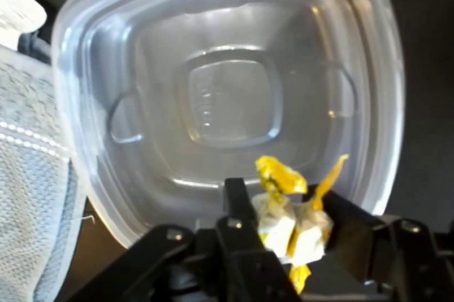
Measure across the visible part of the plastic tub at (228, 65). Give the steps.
Actual size ~ 17.3 cm
Edge pixels: (61, 115), (402, 70)
Apparent size = sqrt((402 - 61)**2 + (115 - 70)**2) = 344 px
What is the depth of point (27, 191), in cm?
29.2
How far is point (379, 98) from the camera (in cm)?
19.7
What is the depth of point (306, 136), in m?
0.262
